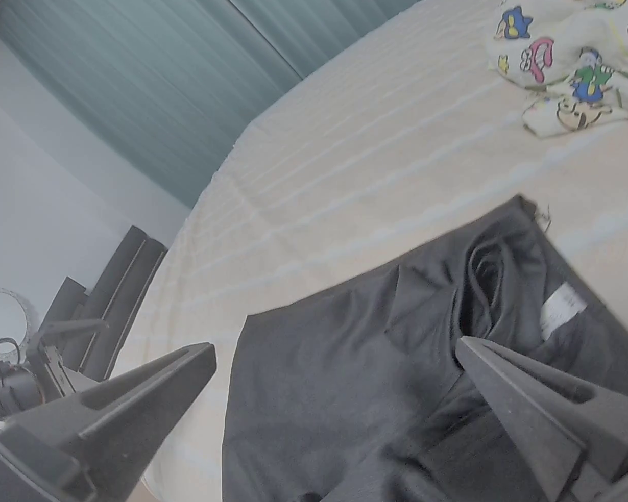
1. Does point 297,45 or point 188,110 sit farther from the camera? Answer in a sentence.
Given point 297,45 and point 188,110, the farther one from the lens is point 188,110.
2. How far does the camera sit from point 312,370? Answer in a sentence.
Along the camera's viewing axis, point 312,370 is 7.8 in out.
3. Looking at this photo, what's the depth of point 459,9? Answer in a sentence.
The estimated depth of point 459,9 from the camera is 16.8 in.
4. Now determine: point 141,180 or point 153,47, which is farther from the camera? Answer in a sentence.
Of point 141,180 and point 153,47, the one sitting further away is point 141,180.
5. What distance separates point 323,448 from the camera? Answer in a sentence.
Along the camera's viewing axis, point 323,448 is 6.1 in out.
